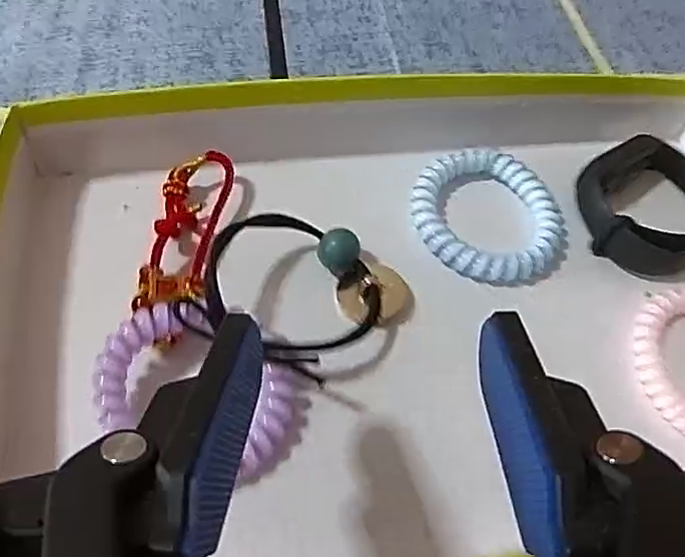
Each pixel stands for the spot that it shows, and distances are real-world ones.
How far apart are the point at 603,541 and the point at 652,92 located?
0.207m

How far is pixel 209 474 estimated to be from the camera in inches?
3.38

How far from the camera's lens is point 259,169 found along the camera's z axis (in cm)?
21.1

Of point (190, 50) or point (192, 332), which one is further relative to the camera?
point (190, 50)

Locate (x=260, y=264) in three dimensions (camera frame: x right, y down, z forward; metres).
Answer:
(-0.025, -0.004, 0.191)

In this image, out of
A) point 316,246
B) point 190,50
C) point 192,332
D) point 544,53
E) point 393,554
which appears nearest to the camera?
point 393,554

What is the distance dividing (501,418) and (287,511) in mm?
73

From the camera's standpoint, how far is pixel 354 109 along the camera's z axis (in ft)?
0.666

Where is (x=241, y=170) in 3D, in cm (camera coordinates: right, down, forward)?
(-3.5, -3.7, 21.0)

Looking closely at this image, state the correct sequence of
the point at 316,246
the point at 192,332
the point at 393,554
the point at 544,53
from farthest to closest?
1. the point at 544,53
2. the point at 316,246
3. the point at 192,332
4. the point at 393,554

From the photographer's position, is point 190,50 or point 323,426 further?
point 190,50

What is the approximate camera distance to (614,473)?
2.97 inches

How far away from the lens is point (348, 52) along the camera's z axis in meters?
0.249

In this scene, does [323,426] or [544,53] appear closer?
[323,426]

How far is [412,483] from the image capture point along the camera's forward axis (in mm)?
161

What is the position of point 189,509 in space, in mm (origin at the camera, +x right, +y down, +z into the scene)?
(-20, 31, 76)

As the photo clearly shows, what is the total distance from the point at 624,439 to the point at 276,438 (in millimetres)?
99

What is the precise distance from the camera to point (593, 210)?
0.198 metres

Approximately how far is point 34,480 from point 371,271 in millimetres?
125

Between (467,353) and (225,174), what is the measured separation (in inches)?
3.73

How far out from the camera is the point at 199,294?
171mm

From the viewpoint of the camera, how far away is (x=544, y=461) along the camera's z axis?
0.264 ft

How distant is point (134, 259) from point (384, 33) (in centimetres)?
15.0
